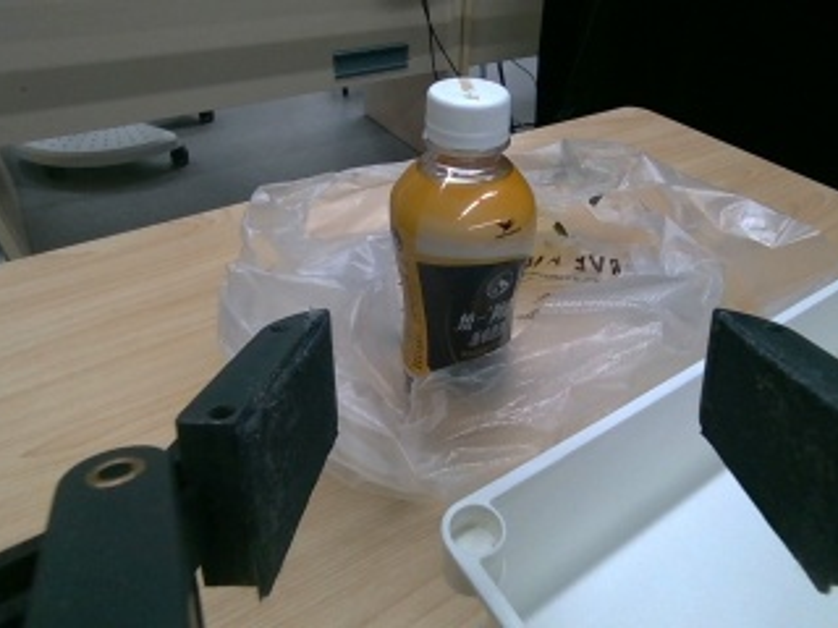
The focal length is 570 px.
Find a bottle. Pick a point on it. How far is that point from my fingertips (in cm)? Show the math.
Where the fingertips would meet: pixel (510, 352), depth ≈ 11.4 cm
Bottle: pixel (462, 197), depth ≈ 20.4 cm
Ahead = object depth - fingertip depth = 20.4 - 11.4 = 9.0 cm
Right of the fingertips ≈ -0.9 cm
Down from the fingertips ≈ -4.9 cm
Distance = √(ahead² + right² + down²) = √(9.0² + (-0.9)² + (-4.9)²) = 10.3 cm
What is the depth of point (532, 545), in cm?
20.4
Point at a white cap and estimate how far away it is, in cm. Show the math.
Pixel: (467, 100)
Opposite edges: (428, 115), (509, 115)
Apparent span = 509 - 428 = 81 px
Real span ≈ 2.8 cm
Depth = focal length · real span / apparent span = 570 · 2.8 / 81 = 19.7 cm
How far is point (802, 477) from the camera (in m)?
0.08
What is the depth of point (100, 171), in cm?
170.8
